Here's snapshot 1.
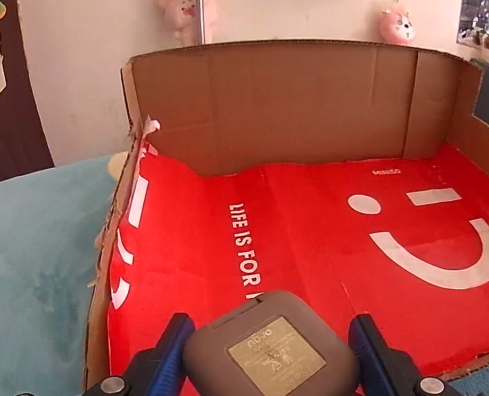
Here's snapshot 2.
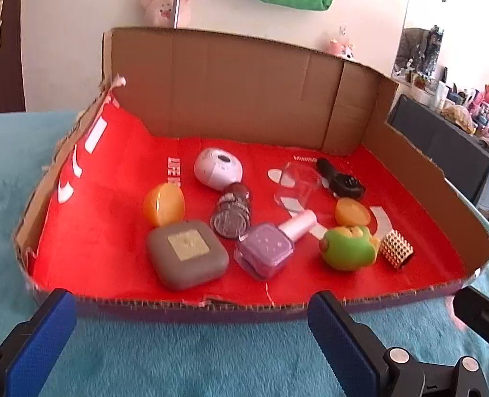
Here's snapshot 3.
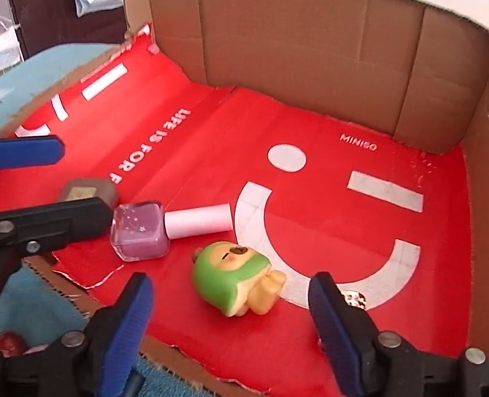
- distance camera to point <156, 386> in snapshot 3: 14.5 centimeters
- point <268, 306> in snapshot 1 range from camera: 10.4 centimeters
